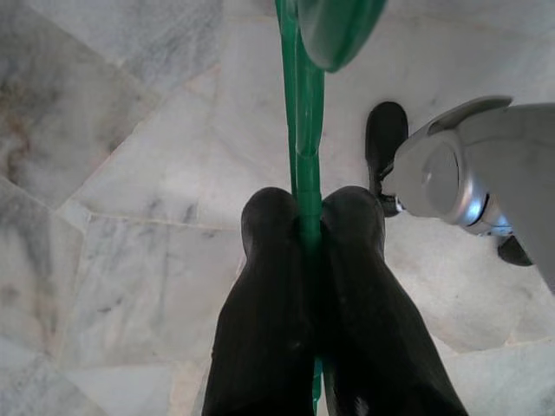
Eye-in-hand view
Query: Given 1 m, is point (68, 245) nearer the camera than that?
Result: yes
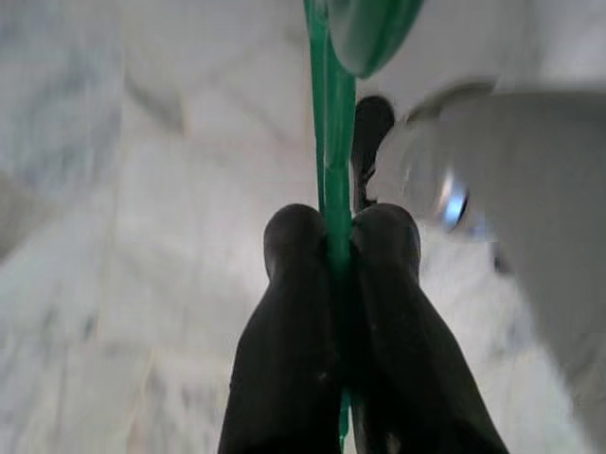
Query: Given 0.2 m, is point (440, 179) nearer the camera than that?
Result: no
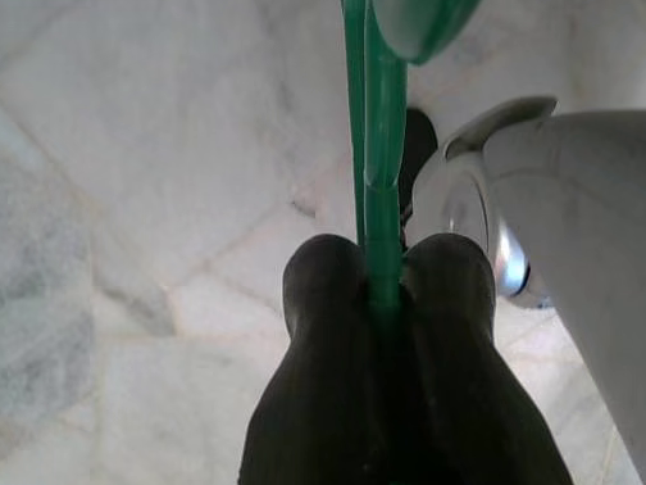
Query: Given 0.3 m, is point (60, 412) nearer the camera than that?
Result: no
